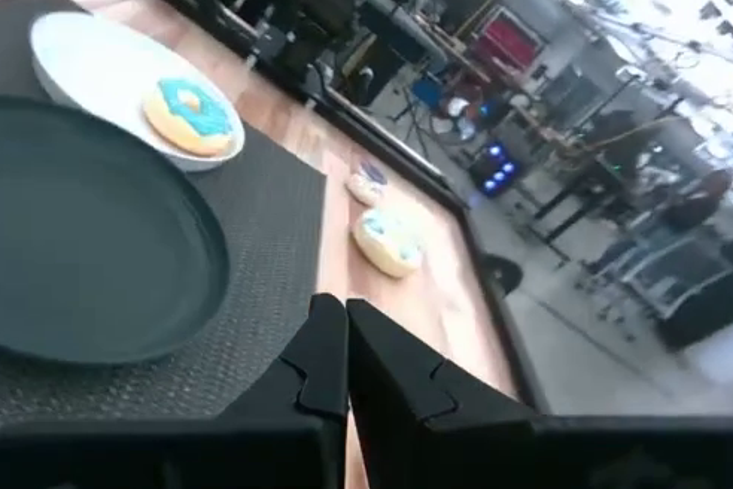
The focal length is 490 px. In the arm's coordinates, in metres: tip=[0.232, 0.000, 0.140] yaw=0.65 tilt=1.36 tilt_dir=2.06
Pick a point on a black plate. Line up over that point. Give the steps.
Black plate: pixel (36, 224)
Where the gripper would land: below the picture
Error right in the picture ~ -0.081 m
Error up in the picture ~ 0.145 m
Picture right, in the arm's axes = (cos(yaw), sin(yaw)) = (cos(0.65), sin(0.65)) = (0.796, 0.605)
Picture up, in the arm's axes = (-sin(yaw), cos(yaw)) = (-0.605, 0.796)
Move = error right * picture right + error up * picture up = -0.081 * (0.796, 0.605) + 0.145 * (-0.605, 0.796) = (-0.152, 0.066) m
New position = tip + move = (0.232, 0.000) + (-0.152, 0.066) = (0.080, 0.066) m
Length of the move = sqrt((-0.152)**2 + 0.066**2) = 0.166 m
Lined up before the move (within 0.02 m)? 0.166 >= 0.02, so no
